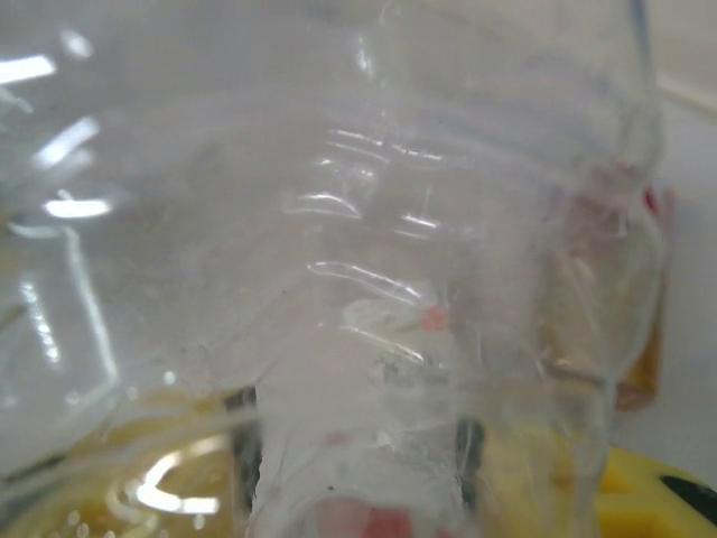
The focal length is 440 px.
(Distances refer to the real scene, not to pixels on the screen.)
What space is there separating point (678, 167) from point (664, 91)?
0.09 metres

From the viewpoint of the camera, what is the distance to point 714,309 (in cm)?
29.0

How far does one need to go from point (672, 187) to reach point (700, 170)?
0.03 meters

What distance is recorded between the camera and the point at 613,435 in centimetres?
25.8

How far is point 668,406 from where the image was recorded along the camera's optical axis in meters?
0.26

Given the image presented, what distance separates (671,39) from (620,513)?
0.46m

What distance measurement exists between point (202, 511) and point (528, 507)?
0.138ft

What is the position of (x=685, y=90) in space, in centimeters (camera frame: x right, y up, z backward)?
(29.1, 15.8, -38.5)

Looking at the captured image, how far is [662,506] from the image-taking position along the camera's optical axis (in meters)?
0.06

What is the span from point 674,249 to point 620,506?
325 millimetres

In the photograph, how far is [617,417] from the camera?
26.3 centimetres

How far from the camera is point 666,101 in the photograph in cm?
38.4

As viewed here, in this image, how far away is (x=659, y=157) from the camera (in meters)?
0.35

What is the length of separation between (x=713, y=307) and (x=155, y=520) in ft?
1.15

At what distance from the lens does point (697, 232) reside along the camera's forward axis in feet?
1.04

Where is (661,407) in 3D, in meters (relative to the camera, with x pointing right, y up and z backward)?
(0.185, -0.084, -0.263)

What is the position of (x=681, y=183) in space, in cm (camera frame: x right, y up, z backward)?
(25.4, 6.7, -34.0)

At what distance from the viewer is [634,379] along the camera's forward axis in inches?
8.70
